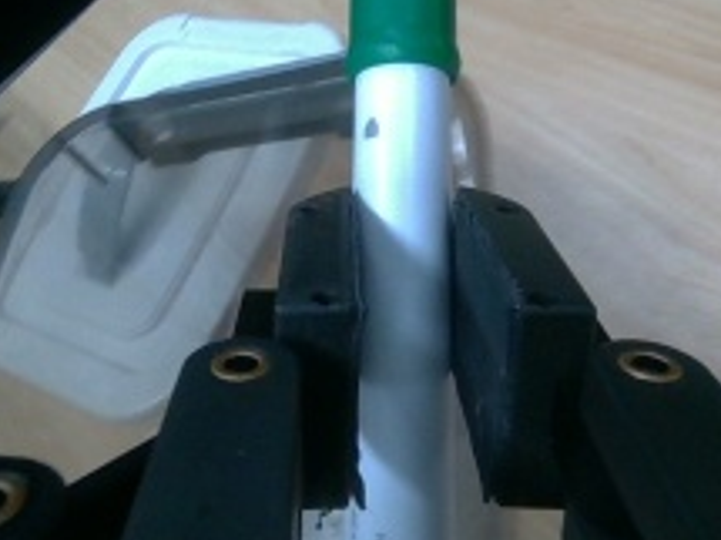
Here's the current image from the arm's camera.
How far off is the green-capped marker at (400, 155) from whoever took this picture? -> 102 mm.
ok so point (487, 444) and point (497, 51), which one is further away from the camera in this shot -> Point (497, 51).
Distance of point (323, 296) from the lens? -> 81 mm.
Quick one: depth of point (481, 327)? -> 89 mm.
Which lies at the greater depth: point (62, 293) or point (283, 306)? -> Point (62, 293).
Report the depth value at point (68, 92). -> 476 mm.
